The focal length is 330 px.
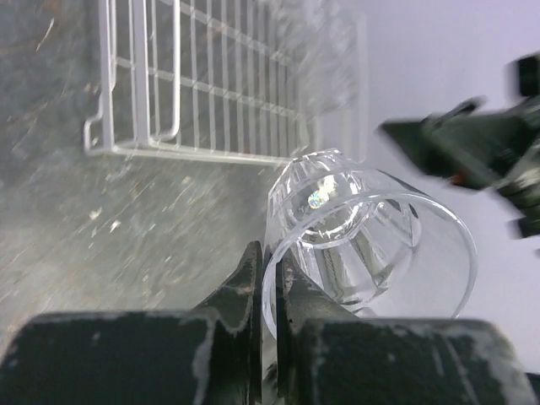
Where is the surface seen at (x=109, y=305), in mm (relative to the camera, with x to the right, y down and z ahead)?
(-176, 109, 346)

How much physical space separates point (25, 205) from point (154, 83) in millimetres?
194

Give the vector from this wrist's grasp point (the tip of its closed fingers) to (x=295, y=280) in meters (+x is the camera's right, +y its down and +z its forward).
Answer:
(0.008, 0.004, -0.053)

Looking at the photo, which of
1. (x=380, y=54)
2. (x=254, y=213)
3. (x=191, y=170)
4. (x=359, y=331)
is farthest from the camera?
(x=380, y=54)

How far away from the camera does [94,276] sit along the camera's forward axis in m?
0.333

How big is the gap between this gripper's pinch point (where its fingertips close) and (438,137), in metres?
0.189

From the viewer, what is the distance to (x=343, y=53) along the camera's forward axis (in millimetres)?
518

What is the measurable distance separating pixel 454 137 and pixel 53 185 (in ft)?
1.167

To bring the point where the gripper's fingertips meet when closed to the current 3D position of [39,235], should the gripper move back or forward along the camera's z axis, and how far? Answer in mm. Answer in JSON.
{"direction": "forward", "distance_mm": 145}

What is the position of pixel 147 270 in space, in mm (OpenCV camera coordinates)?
(-150, 80, 383)

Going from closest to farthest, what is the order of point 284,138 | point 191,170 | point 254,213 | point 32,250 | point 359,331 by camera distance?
point 359,331, point 32,250, point 191,170, point 254,213, point 284,138

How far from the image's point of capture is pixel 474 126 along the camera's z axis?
0.871 feet

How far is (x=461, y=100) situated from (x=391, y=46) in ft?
0.550

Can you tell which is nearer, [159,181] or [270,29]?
[159,181]

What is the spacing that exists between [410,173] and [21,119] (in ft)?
2.174

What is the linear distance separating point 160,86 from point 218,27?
0.493ft

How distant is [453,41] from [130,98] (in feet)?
1.811

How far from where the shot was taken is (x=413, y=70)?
633mm

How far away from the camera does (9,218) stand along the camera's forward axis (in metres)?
0.277

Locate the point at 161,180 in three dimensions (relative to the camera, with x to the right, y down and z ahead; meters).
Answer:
(-0.138, -0.026, 0.399)

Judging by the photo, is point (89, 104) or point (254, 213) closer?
point (89, 104)

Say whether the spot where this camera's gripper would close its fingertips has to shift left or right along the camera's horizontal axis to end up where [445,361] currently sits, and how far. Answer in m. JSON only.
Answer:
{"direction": "right", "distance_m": 0.019}

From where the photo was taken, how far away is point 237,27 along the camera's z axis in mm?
507

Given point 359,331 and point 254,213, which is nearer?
point 359,331

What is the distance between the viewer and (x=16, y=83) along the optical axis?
280 mm

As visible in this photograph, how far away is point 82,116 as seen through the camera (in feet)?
1.062

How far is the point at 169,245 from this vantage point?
1.337ft
